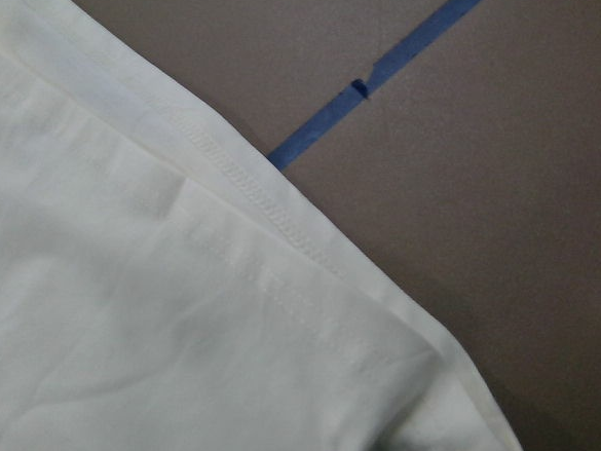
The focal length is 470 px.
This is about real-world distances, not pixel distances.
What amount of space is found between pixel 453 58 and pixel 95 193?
0.166 metres

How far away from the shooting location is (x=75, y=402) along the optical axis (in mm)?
190

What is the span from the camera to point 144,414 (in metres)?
0.179

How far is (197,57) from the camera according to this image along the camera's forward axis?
0.230m

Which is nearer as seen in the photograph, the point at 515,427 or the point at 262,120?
the point at 515,427

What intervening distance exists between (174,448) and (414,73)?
16.8 centimetres

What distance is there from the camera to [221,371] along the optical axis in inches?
6.82

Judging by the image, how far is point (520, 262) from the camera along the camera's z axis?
0.506 ft

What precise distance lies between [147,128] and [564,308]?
0.185 m

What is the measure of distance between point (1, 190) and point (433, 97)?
0.214 m

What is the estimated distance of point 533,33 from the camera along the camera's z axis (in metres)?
0.176

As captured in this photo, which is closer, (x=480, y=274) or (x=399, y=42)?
(x=480, y=274)

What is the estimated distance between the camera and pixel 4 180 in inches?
9.65

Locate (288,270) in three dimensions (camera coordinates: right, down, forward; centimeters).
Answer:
(-0.5, 1.7, 17.5)

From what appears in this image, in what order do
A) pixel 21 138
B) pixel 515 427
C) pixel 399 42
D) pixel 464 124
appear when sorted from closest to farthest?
pixel 515 427
pixel 464 124
pixel 399 42
pixel 21 138

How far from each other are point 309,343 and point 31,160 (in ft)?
0.577

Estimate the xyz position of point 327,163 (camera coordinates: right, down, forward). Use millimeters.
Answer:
(11, -25, 189)

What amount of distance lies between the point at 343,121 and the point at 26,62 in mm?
195

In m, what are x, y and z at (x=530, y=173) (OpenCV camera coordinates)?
(0.079, -0.018, 0.161)

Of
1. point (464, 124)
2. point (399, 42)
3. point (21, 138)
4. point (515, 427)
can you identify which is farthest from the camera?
point (21, 138)

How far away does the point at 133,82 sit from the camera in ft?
0.778

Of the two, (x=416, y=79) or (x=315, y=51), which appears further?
(x=315, y=51)

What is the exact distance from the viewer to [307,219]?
180 millimetres
